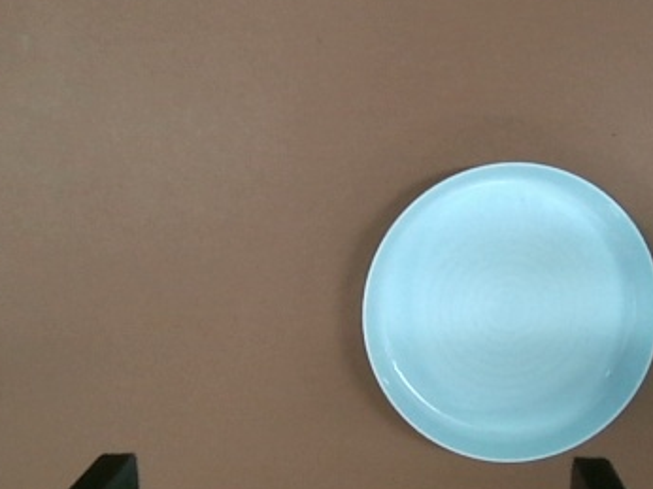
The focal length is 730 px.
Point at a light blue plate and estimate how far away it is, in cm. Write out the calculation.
Pixel: (510, 318)
Edges: (405, 419), (617, 206)
Size in pixels = sqrt((617 - 405)^2 + (419 - 206)^2) = 301 px
Physical size ≈ 18.7 cm
Depth = focal length * physical size / size in pixels = 730 * 18.7 / 301 = 45.4 cm
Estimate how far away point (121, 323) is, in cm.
45.2
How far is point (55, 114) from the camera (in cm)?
44.4
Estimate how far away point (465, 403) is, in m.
0.464
